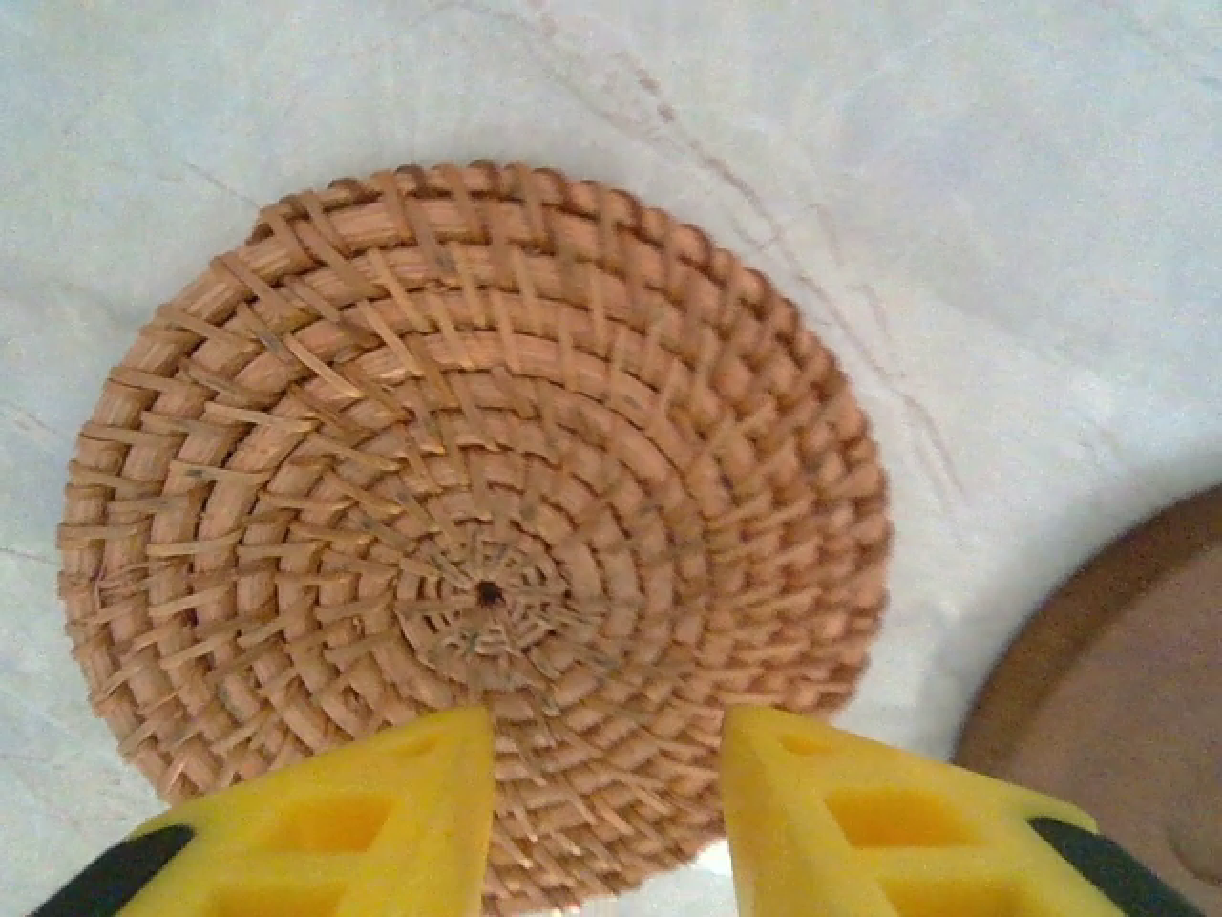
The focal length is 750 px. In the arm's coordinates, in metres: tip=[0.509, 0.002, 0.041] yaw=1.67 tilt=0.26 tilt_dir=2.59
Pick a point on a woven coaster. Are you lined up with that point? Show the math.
Woven coaster: pixel (478, 535)
Where the gripper would land: (589, 682)
Offset right in the picture ≈ -0.015 m
Offset up in the picture ≈ 0.024 m
Picture right, in the arm's axes = (cos(yaw), sin(yaw)) = (cos(1.67), sin(1.67)) = (-0.099, 0.995)
Picture up, in the arm's axes = (-sin(yaw), cos(yaw)) = (-0.995, -0.099)
Move = offset right * picture right + offset up * picture up = -0.015 * (-0.099, 0.995) + 0.024 * (-0.995, -0.099) = (-0.022, -0.017) m
Target = tip + move = (0.509, 0.002) + (-0.022, -0.017) = (0.487, -0.015) m
Length of the move = sqrt((-0.022)^2 + (-0.017)^2) = 0.028 m
Lined up (within 0.02 m)? 0.028 >= 0.02, so no
